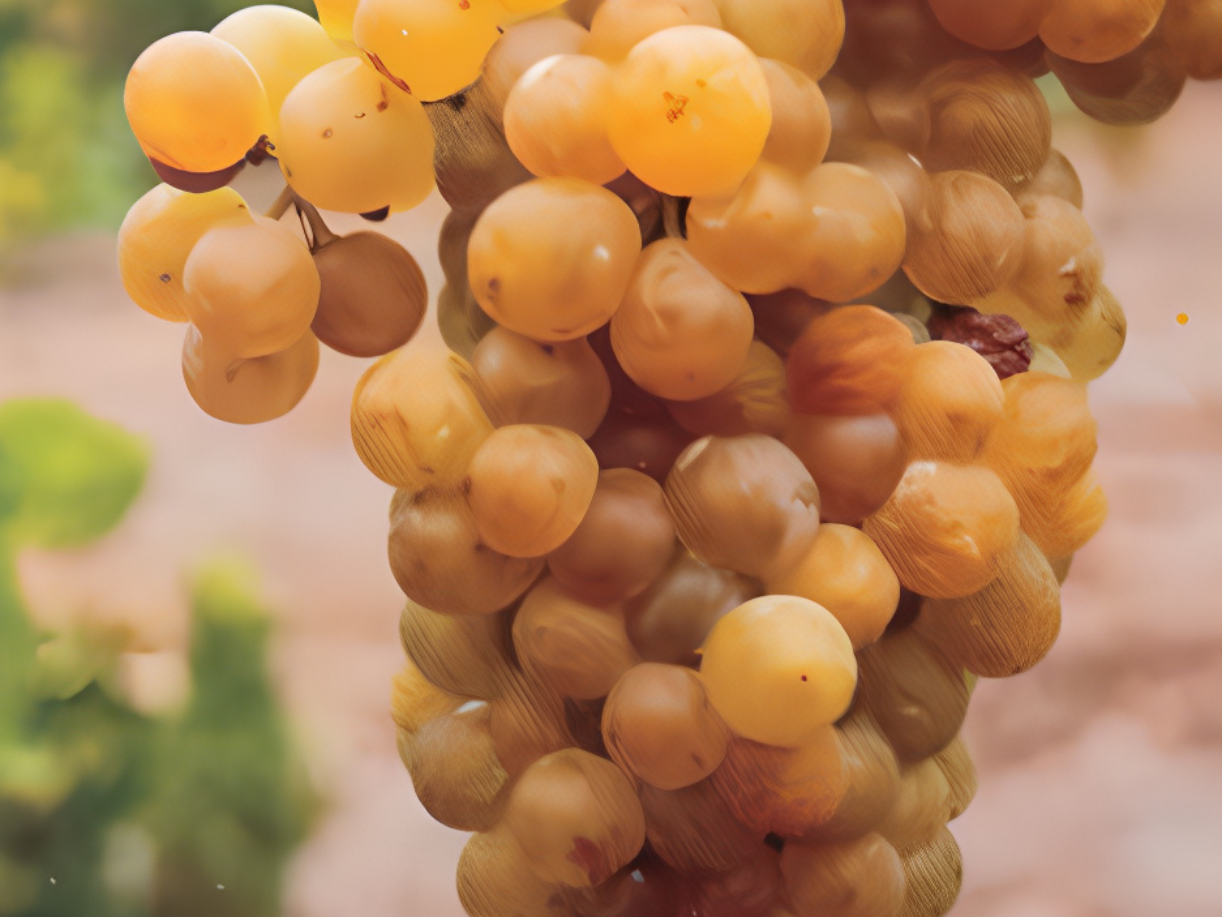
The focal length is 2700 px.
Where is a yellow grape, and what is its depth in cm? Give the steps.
Pixel: (690, 111)
Edges: (687, 193), (693, 25)
Apparent size = √((693 - 687)² + (193 - 25)²) = 168 px
Actual size ≈ 1.5 cm
Depth = focal length × actual size / apparent size = 2700 × 1.5 / 168 = 24.1 cm
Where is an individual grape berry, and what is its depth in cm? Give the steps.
Pixel: (552, 257)
Edges: (477, 300), (629, 213)
Apparent size = √((629 - 477)² + (300 - 213)²) = 175 px
Actual size ≈ 1.6 cm
Depth = focal length × actual size / apparent size = 2700 × 1.6 / 175 = 24.7 cm
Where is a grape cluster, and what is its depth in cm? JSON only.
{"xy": [736, 359], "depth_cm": 25.1}
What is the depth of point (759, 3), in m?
0.26
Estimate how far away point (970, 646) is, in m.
0.27
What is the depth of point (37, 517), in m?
0.36
